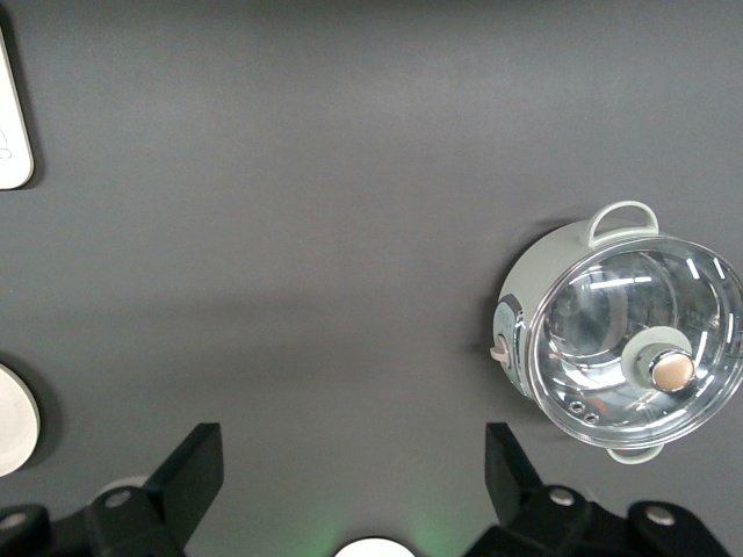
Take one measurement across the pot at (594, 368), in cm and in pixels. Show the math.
Physical span ≈ 26.7 cm
Opposite edges: (532, 247), (717, 410)
Span in pixels = √((717 - 532)² + (410 - 247)²) = 247 px
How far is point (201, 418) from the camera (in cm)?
64.0
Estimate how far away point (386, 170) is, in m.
0.553
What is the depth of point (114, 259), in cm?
58.0
